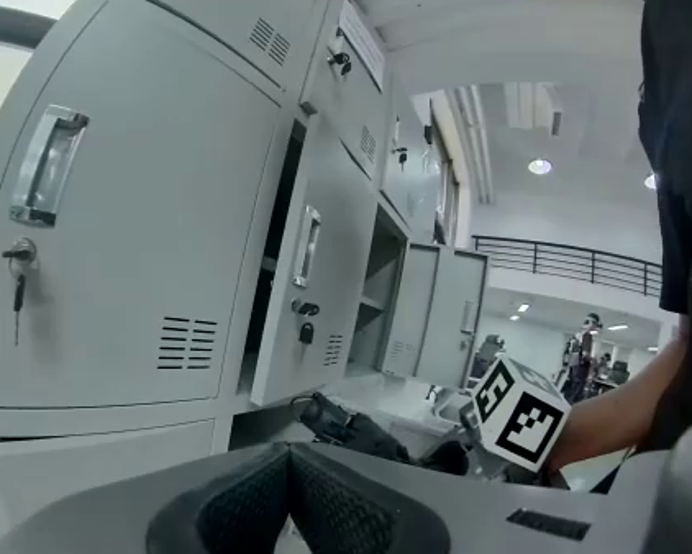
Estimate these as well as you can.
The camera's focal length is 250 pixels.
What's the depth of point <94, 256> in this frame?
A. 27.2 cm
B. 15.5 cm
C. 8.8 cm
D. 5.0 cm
B
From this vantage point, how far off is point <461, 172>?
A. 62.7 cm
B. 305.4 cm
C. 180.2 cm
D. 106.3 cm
B
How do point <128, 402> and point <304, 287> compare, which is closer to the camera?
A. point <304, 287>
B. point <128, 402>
B
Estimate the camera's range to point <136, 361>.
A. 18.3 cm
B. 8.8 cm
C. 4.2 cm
A
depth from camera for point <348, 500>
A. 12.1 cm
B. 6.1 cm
B
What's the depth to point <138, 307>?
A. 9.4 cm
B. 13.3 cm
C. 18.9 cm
C
